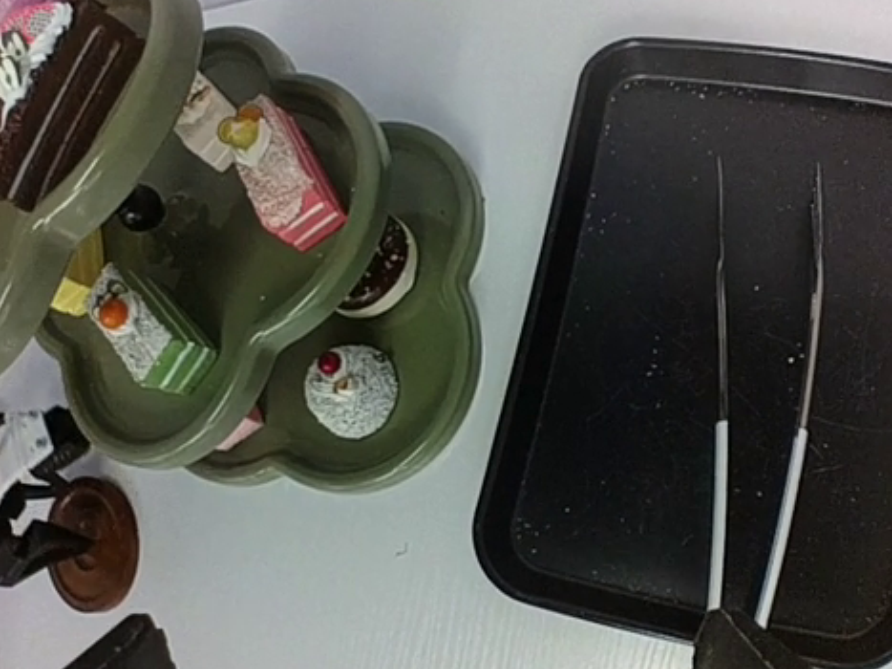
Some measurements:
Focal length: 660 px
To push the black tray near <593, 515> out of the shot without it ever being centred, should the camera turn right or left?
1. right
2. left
2. left
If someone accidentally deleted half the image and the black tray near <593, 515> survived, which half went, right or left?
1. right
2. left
2. left
